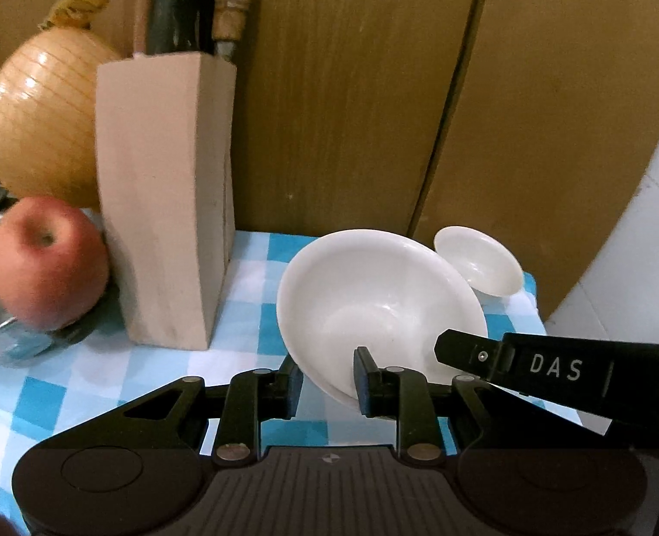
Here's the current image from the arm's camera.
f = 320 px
The camera is separated from the spot at pixel (77, 258) by 140 mm.
The camera depth at the small white bowl near (478, 261) is 373 mm.
As far as I can tell, the knife block near (168, 196) is 181 mm from the camera.
From the camera's viewpoint, the farther of the spot at pixel (589, 318) and the spot at pixel (353, 165) is the spot at pixel (589, 318).
Going straight from the knife block near (168, 196) to the small white bowl near (478, 261) covers 345 mm.
